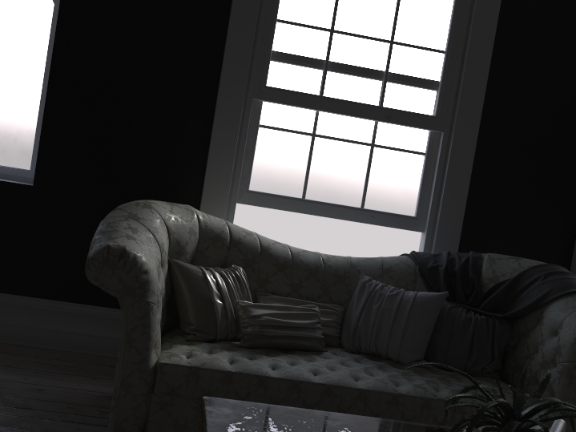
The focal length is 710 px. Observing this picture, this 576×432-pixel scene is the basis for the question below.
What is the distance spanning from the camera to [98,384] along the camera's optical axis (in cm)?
419

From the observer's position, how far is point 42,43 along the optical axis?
503 cm

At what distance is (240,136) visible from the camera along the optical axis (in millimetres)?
4846

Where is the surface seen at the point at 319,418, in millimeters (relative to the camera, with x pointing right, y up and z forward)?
(104, -675, 2362)

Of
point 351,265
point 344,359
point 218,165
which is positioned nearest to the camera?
point 344,359

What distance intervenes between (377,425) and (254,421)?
45 cm

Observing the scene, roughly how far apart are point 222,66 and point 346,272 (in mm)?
1606

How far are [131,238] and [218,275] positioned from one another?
0.70 meters

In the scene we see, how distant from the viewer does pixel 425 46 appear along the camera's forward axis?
5.02 m

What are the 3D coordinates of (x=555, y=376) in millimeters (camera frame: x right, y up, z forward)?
(1366, -820, 3678)

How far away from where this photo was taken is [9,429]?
326cm

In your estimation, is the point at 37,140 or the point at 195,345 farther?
the point at 37,140

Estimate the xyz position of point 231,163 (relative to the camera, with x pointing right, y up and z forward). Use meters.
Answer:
(-0.39, 0.36, 4.80)

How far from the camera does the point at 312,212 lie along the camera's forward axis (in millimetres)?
4981

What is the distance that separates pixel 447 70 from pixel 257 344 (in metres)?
2.46

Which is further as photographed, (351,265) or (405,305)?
(351,265)

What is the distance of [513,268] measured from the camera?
4313 millimetres

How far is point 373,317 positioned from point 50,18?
3.11 metres

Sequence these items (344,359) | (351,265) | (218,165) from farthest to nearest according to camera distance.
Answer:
(218,165) > (351,265) > (344,359)

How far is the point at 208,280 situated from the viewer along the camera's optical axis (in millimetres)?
3877

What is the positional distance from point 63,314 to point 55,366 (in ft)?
1.64

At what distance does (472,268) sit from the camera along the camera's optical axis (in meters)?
4.42

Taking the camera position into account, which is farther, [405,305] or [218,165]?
[218,165]
